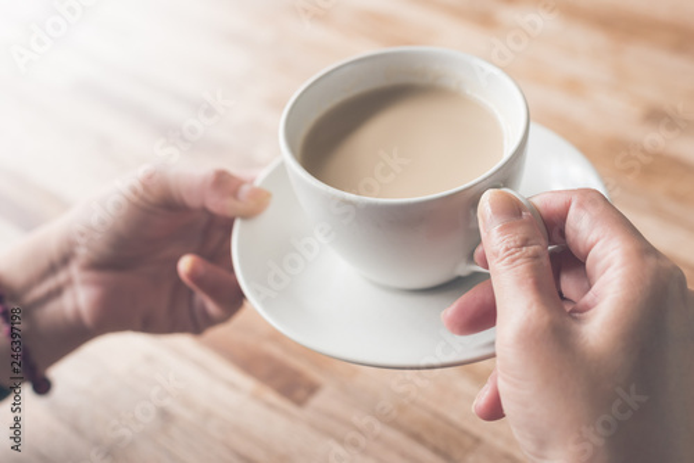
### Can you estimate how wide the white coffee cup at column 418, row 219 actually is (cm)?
9.3

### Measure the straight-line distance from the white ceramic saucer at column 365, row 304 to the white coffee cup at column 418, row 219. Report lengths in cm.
5.3

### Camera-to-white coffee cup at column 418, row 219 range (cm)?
39.3

